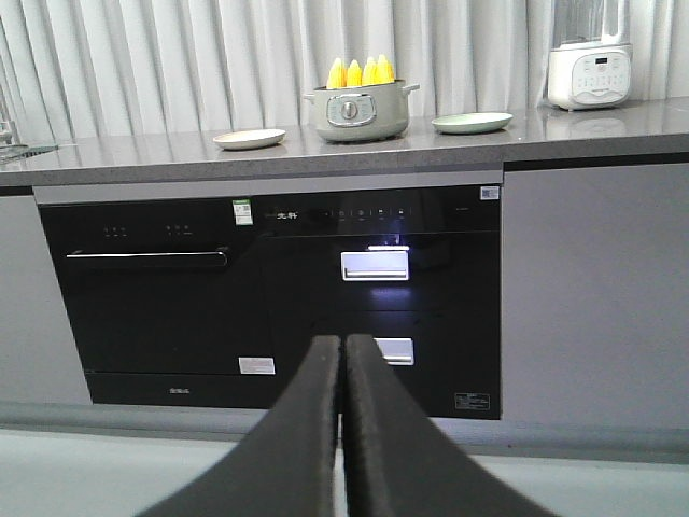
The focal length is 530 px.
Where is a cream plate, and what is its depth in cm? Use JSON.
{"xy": [250, 138], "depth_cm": 149.8}
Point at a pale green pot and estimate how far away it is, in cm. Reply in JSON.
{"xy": [357, 113], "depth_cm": 126.1}
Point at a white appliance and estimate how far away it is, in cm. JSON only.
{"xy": [589, 72], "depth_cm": 143.4}
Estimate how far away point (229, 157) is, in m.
1.294
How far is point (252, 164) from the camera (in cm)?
124.8
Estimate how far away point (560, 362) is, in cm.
129.3
